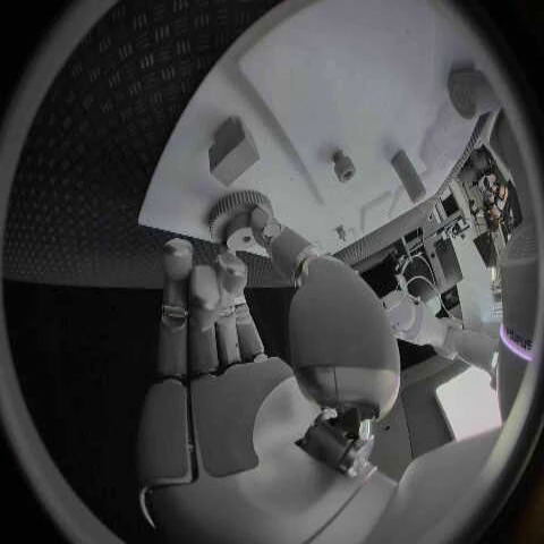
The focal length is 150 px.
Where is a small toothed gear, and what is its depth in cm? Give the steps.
Position in the image: (231, 214)
Edge pixels: (210, 231), (262, 194)
Span in the image = sqrt((262 - 210)^2 + (231 - 194)^2) = 64 px
True span: about 5.0 cm
Depth = focal length * true span / span in the image = 150 * 5.0 / 64 = 11.7 cm
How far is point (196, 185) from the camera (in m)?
0.09
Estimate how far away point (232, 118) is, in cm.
6.3
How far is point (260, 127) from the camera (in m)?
0.07
